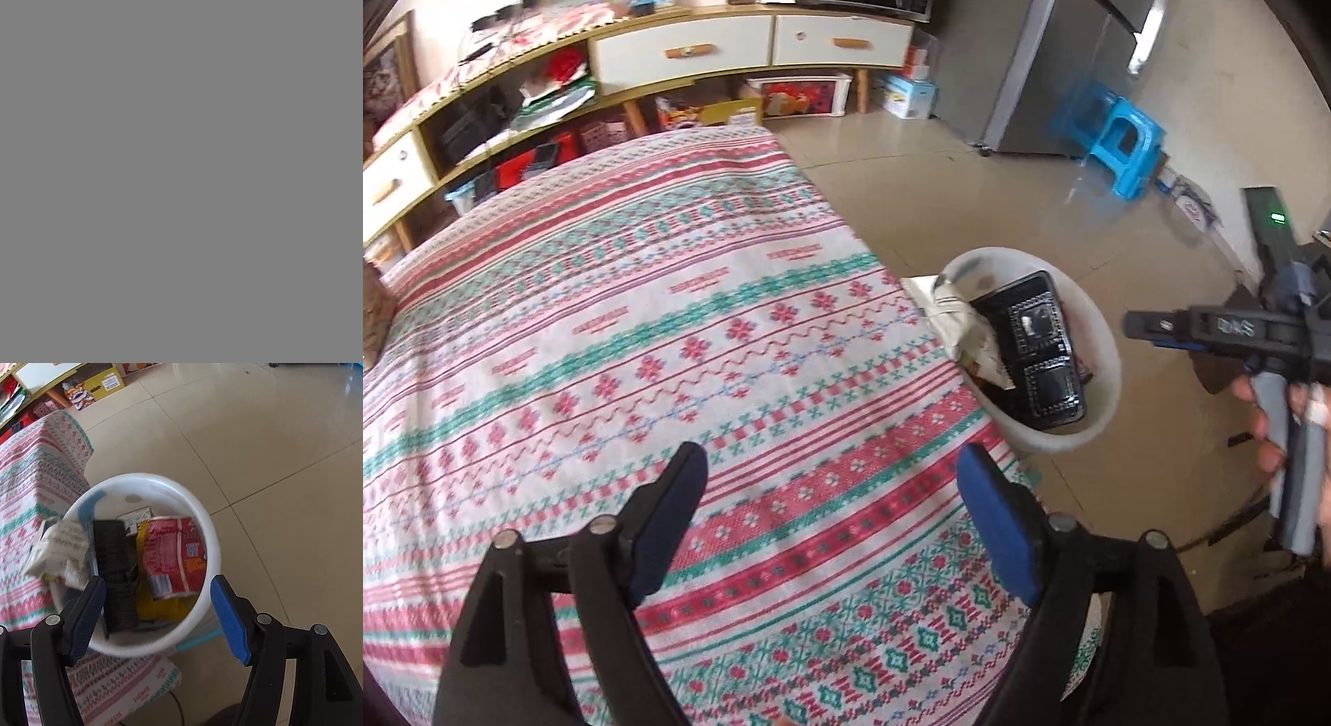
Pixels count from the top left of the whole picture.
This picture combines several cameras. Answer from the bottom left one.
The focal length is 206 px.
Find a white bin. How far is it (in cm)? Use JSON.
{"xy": [204, 522], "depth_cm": 17.8}
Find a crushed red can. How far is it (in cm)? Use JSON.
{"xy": [174, 556], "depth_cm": 19.3}
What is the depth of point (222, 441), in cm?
58.4
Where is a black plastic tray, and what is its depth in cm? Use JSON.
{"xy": [115, 576], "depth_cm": 18.7}
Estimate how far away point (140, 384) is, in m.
0.829
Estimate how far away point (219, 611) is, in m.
0.093
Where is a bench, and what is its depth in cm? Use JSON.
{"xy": [0, 532], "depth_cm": 24.3}
